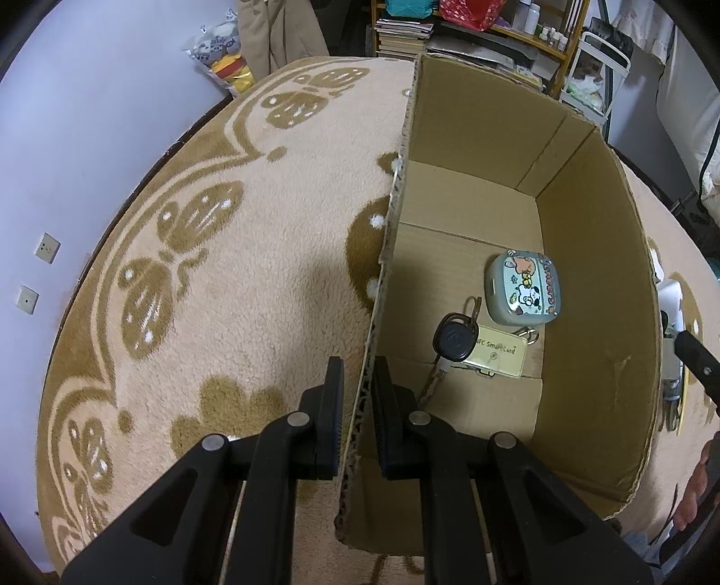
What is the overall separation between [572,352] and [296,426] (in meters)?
0.177

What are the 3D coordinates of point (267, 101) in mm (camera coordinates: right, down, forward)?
(-124, -270, 307)

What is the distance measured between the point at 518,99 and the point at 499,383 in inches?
7.76

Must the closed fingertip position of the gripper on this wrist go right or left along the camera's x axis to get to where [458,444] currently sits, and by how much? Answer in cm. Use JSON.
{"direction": "right", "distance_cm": 2.8}

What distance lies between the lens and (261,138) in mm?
272

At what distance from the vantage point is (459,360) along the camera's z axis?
0.164 metres

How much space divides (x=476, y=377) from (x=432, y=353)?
36 mm

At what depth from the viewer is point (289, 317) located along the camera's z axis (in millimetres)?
194

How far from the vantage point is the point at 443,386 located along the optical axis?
0.169 m

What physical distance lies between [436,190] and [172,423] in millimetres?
288

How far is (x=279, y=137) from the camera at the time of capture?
10.58 inches

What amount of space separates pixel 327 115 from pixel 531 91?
23.0 cm

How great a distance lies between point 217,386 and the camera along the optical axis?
0.584 ft

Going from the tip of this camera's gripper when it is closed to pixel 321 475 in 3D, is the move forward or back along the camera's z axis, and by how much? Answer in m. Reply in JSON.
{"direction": "back", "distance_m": 0.066}

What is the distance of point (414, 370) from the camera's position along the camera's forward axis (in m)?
0.173

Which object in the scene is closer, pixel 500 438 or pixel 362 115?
pixel 500 438

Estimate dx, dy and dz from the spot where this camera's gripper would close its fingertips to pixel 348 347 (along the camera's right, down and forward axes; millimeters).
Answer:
(-5, 1, 54)

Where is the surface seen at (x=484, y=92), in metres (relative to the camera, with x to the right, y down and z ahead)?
(0.085, -0.133, 0.133)

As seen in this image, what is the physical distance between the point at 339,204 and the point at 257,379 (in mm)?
152

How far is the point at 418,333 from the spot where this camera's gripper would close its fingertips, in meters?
0.065

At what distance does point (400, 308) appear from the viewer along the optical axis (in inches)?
7.28

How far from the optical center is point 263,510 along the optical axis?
44 millimetres

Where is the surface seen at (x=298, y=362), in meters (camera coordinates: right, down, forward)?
(-0.040, 0.046, 0.183)

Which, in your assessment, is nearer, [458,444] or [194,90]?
[458,444]

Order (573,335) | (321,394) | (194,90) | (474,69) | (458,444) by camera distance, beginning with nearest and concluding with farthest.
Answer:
(458,444)
(321,394)
(474,69)
(573,335)
(194,90)

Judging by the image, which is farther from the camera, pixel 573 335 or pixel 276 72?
pixel 276 72

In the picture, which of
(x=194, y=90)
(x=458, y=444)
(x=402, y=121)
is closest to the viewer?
(x=458, y=444)
